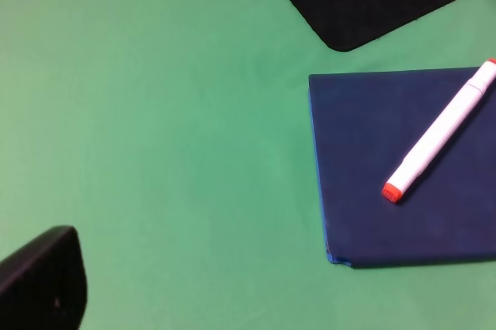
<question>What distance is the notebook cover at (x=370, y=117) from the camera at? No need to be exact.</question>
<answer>Approx. 0.40 meters.</answer>
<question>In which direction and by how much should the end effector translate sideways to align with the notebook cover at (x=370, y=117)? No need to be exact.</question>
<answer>0.08 meters right.</answer>
